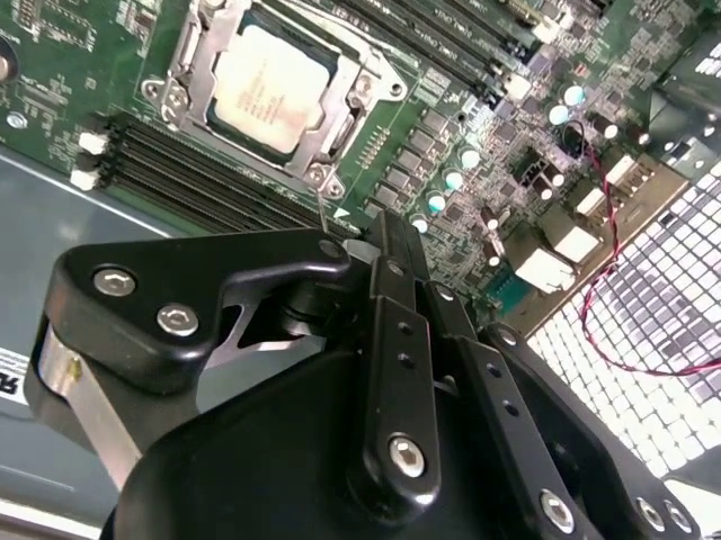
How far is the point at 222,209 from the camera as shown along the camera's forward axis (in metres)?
0.229

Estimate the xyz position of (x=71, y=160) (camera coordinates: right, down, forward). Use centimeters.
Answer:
(-14.2, -5.3, 21.9)

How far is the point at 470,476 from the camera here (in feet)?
0.238

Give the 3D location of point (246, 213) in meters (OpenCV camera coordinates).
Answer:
(-0.058, -0.028, 0.230)

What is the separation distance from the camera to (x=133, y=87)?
19.9 cm

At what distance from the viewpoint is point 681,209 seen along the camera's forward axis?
0.580ft

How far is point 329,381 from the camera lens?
0.257ft

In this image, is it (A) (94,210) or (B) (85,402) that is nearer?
(B) (85,402)

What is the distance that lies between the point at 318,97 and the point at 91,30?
0.100 metres

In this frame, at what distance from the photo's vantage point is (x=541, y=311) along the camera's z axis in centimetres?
22.2

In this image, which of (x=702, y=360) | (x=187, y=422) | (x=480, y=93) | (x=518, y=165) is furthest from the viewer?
(x=518, y=165)

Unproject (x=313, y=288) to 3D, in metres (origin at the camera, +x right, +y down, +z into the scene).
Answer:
(-0.011, 0.005, 0.107)

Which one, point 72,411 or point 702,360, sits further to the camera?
point 702,360

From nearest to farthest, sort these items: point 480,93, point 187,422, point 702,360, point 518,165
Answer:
point 187,422 → point 702,360 → point 480,93 → point 518,165

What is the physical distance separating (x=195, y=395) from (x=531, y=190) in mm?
192

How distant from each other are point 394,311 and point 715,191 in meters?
0.151

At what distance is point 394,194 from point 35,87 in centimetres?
17.2

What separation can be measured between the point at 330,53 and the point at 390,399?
15.9 centimetres

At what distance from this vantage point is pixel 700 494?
11.9 centimetres

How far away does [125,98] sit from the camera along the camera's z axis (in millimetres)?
202

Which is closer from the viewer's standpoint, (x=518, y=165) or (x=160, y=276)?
(x=160, y=276)

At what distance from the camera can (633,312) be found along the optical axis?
0.175m

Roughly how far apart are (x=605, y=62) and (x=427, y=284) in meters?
0.140
